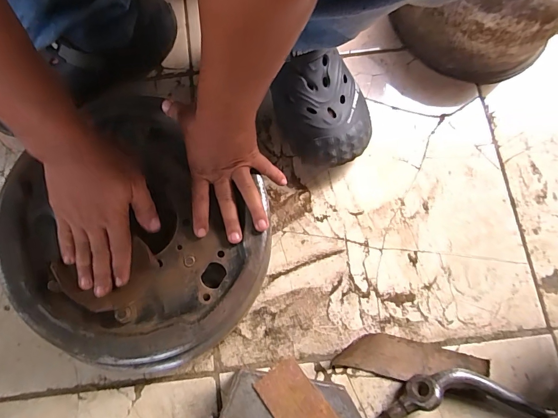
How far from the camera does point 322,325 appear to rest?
1.441ft

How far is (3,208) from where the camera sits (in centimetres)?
38.2

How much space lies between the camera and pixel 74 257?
1.250ft

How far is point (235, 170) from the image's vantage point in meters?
0.407

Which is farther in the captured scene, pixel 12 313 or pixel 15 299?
pixel 12 313

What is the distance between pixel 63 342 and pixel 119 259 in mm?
100

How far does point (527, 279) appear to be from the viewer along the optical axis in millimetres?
452

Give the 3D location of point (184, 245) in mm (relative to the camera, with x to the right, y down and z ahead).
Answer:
(-110, 42, 410)

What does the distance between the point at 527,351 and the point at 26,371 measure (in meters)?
0.580

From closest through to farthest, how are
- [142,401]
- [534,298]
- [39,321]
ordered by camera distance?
1. [39,321]
2. [142,401]
3. [534,298]

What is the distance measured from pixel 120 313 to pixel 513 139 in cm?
53.6

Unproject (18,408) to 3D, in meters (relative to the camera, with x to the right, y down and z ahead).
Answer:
(-0.301, 0.231, 0.398)

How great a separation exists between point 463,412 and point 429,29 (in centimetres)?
46.7

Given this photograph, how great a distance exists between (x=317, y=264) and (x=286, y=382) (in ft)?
0.478

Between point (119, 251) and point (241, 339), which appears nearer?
point (119, 251)

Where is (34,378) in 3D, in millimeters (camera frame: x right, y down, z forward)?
(-288, 200, 408)

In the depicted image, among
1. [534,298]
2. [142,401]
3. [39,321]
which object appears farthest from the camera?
[534,298]

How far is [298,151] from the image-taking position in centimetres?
47.9

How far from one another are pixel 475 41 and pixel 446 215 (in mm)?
217

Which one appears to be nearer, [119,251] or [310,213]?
[119,251]

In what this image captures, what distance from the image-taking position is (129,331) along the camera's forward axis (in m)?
0.377

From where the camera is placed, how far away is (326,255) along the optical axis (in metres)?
0.459

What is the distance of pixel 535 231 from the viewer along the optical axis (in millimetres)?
467
